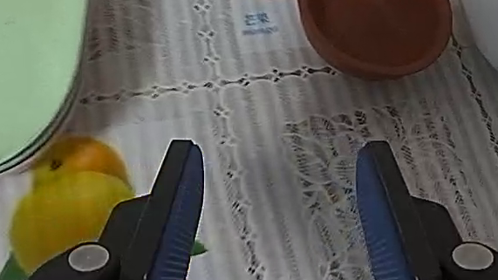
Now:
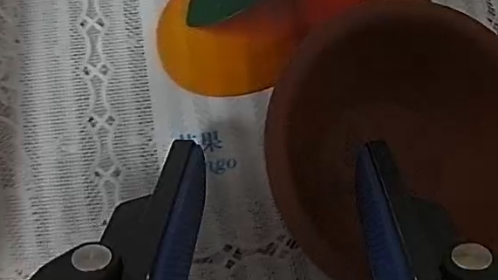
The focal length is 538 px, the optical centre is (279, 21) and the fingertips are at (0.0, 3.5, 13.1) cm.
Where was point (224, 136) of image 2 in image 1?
[270, 16]
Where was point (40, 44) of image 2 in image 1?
out of view
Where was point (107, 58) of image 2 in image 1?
out of view
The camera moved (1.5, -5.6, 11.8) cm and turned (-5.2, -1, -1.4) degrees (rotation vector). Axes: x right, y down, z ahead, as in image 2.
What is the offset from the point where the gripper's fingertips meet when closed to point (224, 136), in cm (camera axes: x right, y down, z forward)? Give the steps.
Same point in image 1: (270, 16)
Lens distortion: small
With the camera's turn undone = (270, 16) rotated by (5.2, 1, 1.4) degrees = (280, -33)
Shift in y = -33 − 136 = -169 px
Pixels from centre = -33 − 21 = -54 px
Depth = (focal length × move down − pixels from centre × move ahead) ÷ shift = (538 × (-5.6) − (-54) × 11.8) ÷ (-169) = (-3012.8 − (-637.2)) ÷ (-169) = -2375.6 ÷ (-169) = 14.1 cm
Right of the camera = (x − centre x) × depth ÷ focal length = (224 − 279) × 14.1 ÷ 538 = -1.4 cm
Down from the camera = (y − centre y) × depth ÷ focal length = (136 − 21) × 14.1 ÷ 538 = 3.0 cm
From the fingertips = (right, down, depth) − fingertips = (-1.4, 3.0, 14.1) − (0.0, 3.5, 13.1) = (-1.4, -0.5, 1.0) cm
Is that point where the fingertips would close? maybe
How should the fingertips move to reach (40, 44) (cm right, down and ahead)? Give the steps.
Same point in image 1: out of view, so can't triangulate
Depth ≈ 13.9 cm
Right of the camera ≈ -6.6 cm
Down from the camera ≈ 0.6 cm
From the fingertips = (right, down, depth) − fingertips = (-6.6, 0.6, 13.9) − (0.0, 3.5, 13.1) = (-6.6, -2.9, 0.8) cm
Is that point where the fingertips would close? no
